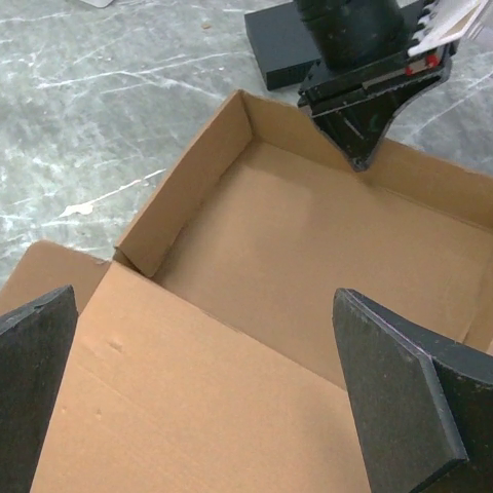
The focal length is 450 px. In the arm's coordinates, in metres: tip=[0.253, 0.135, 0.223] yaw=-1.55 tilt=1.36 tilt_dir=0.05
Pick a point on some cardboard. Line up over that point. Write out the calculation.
Cardboard: pixel (202, 403)
Spot straight below the gripper: (247, 384)
Error right in the picture ≈ -0.029 m
Error up in the picture ≈ -0.009 m
Picture right, in the arm's axes = (cos(yaw), sin(yaw)) = (cos(-1.55), sin(-1.55)) = (0.021, -1.000)
Picture up, in the arm's axes = (-sin(yaw), cos(yaw)) = (1.000, 0.021)
Move = error right · picture right + error up · picture up = -0.029 · (0.021, -1.000) + (-0.009) · (1.000, 0.021) = (-0.010, 0.029) m
Target = tip + move = (0.253, 0.135) + (-0.010, 0.029) = (0.243, 0.164) m
Distance to move = √((-0.010)² + 0.029²) = 0.031 m
Lined up before the move (within 0.02 m)? 0.031 ≥ 0.02, so no
